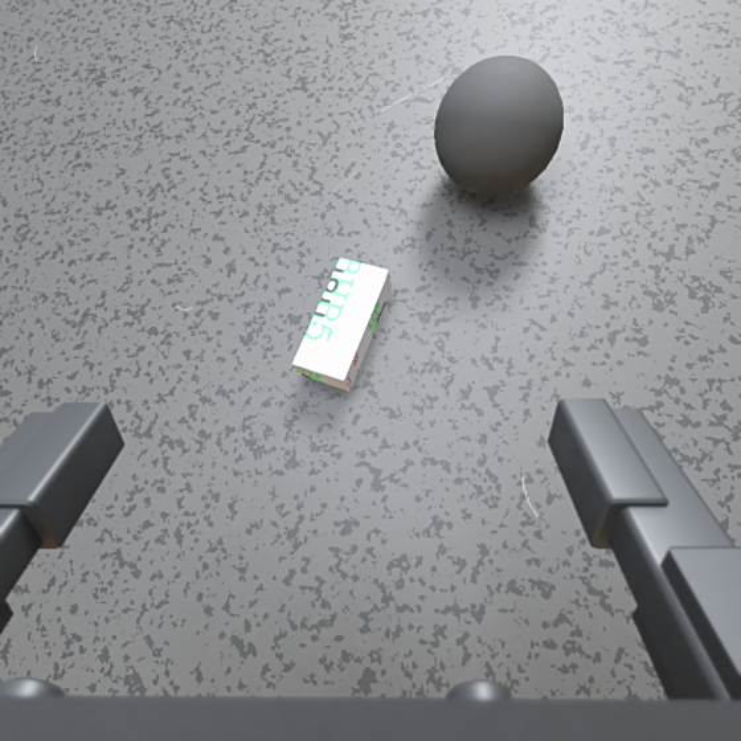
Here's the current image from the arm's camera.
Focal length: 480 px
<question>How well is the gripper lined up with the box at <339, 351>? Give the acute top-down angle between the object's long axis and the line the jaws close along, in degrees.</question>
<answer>69°</answer>
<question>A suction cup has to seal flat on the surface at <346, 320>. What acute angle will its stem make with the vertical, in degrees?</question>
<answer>0°</answer>
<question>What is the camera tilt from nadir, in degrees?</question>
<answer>22°</answer>
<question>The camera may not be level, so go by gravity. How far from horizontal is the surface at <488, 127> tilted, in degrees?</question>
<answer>47°</answer>
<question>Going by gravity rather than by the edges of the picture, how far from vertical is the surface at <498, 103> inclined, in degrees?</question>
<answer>64°</answer>
